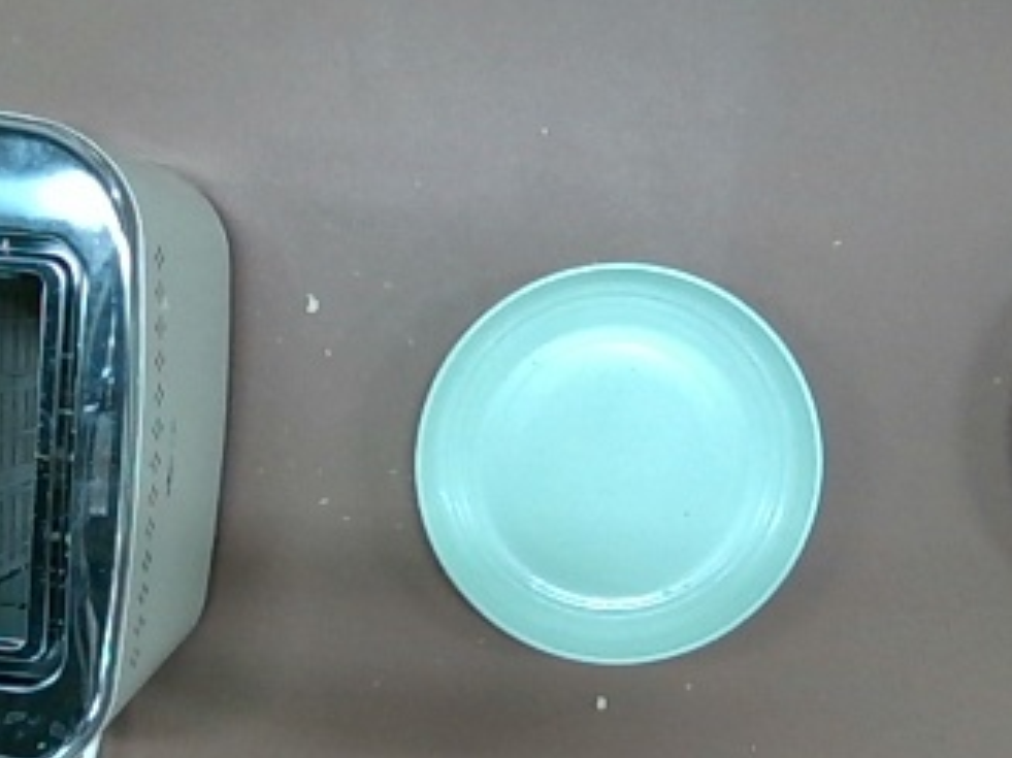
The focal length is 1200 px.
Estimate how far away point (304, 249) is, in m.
0.603
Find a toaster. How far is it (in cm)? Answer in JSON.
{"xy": [57, 264], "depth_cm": 42.4}
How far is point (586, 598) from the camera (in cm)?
61.0
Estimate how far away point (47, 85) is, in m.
0.597
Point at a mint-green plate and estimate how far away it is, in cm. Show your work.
Pixel: (623, 456)
Edge pixels: (476, 606), (763, 319)
Span in pixels = √((763 - 476)² + (606 - 319)²) = 406 px
True span ≈ 19.9 cm
Distance from the camera = focal length × true span / span in pixels = 1200 × 19.9 / 406 = 58.8 cm
